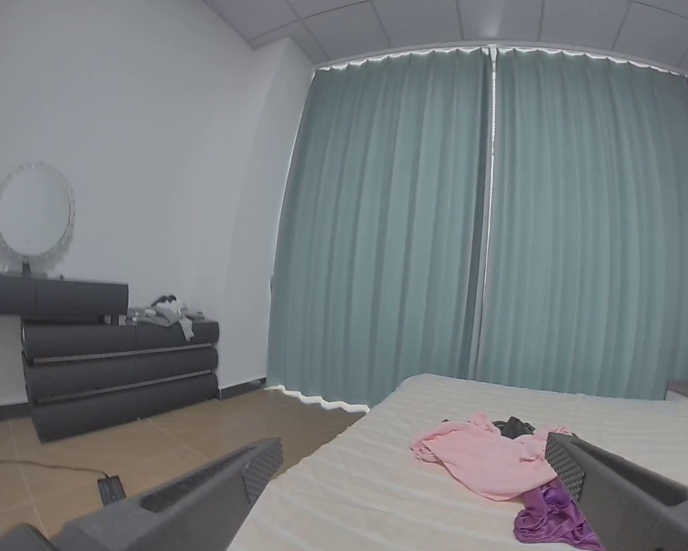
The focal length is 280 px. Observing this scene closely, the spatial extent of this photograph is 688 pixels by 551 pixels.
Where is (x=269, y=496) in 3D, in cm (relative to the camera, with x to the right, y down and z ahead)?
(-16.2, 40.6, 44.3)

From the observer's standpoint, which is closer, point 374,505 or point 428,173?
point 374,505

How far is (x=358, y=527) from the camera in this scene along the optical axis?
0.368 m

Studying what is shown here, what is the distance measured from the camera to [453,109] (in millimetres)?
1795

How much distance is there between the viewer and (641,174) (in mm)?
1129

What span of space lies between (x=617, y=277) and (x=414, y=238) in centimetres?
133.1

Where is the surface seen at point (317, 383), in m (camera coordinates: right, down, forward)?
(-0.223, 0.796, 2.046)

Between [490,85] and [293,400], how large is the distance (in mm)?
2777

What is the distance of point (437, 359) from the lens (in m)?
1.643

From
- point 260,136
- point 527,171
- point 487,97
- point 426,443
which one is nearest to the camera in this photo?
point 426,443

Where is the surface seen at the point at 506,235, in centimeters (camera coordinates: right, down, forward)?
(97.5, -26.3, 153.1)

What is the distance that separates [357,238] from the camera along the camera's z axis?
2018 mm

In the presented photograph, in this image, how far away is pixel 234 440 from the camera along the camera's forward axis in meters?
1.362

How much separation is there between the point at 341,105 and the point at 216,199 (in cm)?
125.3

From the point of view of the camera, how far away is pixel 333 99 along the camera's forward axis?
7.539 ft

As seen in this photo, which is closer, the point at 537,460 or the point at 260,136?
the point at 537,460

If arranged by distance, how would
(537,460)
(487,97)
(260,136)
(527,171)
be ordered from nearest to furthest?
1. (537,460)
2. (527,171)
3. (487,97)
4. (260,136)

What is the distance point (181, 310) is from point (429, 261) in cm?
165.4

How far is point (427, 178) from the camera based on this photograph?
5.968 ft

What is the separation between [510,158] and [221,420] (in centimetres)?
245.2

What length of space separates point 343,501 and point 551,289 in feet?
5.220

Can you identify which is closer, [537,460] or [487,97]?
[537,460]

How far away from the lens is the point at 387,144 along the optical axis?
2.002 m
